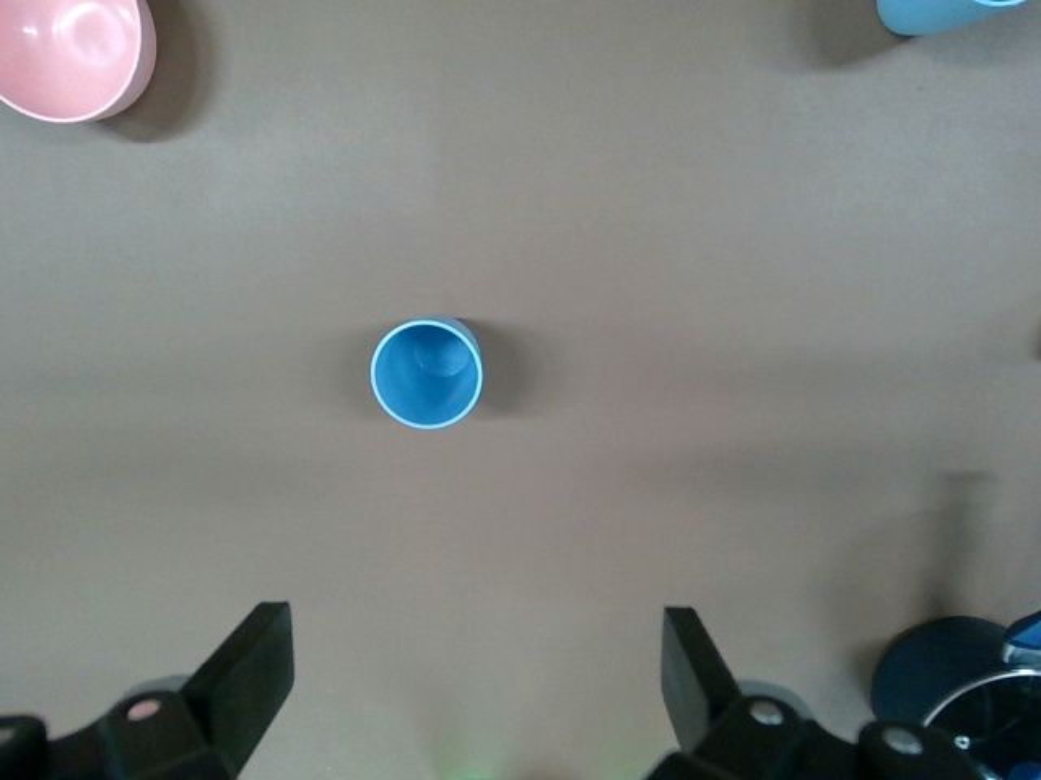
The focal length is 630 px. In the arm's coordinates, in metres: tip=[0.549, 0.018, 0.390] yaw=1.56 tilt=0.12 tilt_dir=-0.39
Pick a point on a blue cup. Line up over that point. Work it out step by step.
Blue cup: at (428, 372)
Spot straight below the gripper: (527, 359)
Offset right in the picture ≈ -0.086 m
Offset up in the picture ≈ -0.010 m
Picture right, in the arm's axes = (cos(yaw), sin(yaw)) = (cos(1.56), sin(1.56)) = (0.011, 1.000)
Picture up, in the arm's axes = (-sin(yaw), cos(yaw)) = (-1.000, 0.011)
Move = offset right * picture right + offset up * picture up = -0.086 * (0.011, 1.000) + (-0.010) * (-1.000, 0.011) = (0.009, -0.086) m
Target = tip + move = (0.549, 0.018) + (0.009, -0.086) = (0.558, -0.068) m
Length of the move = sqrt(0.009^2 + (-0.086)^2) = 0.086 m
Lined up to begin with (within 0.02 m)? 0.086 >= 0.02, so no
